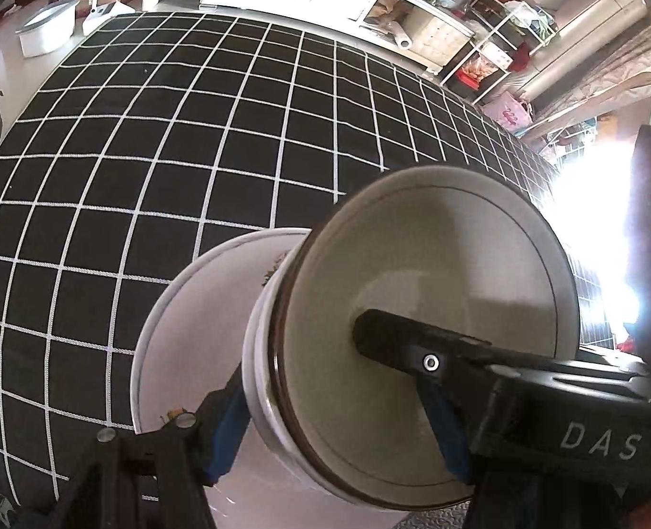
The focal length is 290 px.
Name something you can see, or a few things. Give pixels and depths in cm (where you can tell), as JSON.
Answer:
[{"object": "tabletop", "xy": [142, 154], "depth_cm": 15.7}, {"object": "white plate", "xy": [189, 344]}, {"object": "bowl", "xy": [427, 308]}]

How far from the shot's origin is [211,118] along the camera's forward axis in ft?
0.616

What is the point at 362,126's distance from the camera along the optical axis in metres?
0.247

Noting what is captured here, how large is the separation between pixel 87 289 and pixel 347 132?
0.225 m

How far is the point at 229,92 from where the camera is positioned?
20.5 centimetres

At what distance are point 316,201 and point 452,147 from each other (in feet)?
0.697

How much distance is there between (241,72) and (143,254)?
0.628ft

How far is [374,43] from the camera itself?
3.970 feet

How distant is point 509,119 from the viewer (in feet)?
4.476

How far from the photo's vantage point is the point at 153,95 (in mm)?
177

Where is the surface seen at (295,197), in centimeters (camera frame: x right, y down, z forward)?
(-2.0, -4.4, 18.8)

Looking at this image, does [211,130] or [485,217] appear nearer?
[485,217]

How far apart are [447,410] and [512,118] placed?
76.10 inches

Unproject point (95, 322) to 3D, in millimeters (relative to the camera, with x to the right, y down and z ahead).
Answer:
(-119, 27, 114)

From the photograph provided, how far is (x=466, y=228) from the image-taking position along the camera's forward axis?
0.118 metres

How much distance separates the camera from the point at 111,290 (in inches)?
4.87

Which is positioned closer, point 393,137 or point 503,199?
point 503,199

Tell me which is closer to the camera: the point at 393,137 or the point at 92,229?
the point at 92,229
